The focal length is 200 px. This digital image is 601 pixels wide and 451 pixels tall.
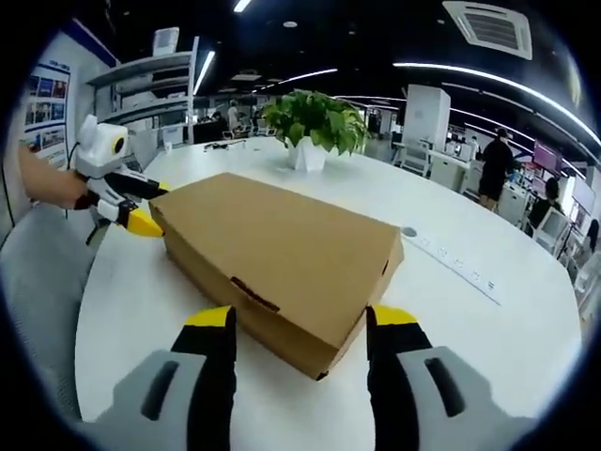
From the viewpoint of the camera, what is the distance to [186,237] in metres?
0.159

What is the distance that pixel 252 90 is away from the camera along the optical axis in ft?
17.717

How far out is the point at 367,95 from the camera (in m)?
4.744

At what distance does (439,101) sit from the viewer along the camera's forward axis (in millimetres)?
3395

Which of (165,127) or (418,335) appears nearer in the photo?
(418,335)

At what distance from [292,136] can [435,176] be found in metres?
2.738

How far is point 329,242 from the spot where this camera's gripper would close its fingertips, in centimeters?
4.9

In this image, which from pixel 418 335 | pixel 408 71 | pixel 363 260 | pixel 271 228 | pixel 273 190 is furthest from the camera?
pixel 408 71

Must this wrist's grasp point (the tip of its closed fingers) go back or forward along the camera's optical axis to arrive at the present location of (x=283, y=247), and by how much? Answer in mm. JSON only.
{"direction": "forward", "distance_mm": 20}

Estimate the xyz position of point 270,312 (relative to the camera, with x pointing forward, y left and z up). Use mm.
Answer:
(103, 17, -51)

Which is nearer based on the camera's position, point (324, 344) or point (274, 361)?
point (324, 344)

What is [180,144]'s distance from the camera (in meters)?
1.808

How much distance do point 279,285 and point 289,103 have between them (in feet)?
1.868

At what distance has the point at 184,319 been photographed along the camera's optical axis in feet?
0.566

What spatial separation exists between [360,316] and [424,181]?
0.869 metres

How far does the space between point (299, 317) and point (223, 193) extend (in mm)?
194

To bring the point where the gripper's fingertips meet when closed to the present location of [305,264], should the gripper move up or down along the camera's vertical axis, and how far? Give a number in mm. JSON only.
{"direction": "up", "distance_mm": 27}

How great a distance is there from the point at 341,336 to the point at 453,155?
556.7 centimetres

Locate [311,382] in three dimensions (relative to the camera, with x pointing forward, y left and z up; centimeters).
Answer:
(13.1, -0.9, -14.0)

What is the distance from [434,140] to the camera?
389.6 cm

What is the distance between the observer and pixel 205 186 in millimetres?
265

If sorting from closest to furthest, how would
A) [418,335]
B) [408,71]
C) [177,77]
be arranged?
[418,335]
[177,77]
[408,71]

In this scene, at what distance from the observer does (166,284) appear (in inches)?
8.31

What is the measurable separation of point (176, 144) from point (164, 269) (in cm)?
221.2

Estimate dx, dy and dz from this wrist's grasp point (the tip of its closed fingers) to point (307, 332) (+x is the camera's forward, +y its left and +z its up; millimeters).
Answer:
(-38, 8, -1)

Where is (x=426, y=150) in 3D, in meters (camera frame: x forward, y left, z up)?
(2.466, -1.941, 1.101)

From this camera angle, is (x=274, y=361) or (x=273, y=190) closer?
(x=274, y=361)
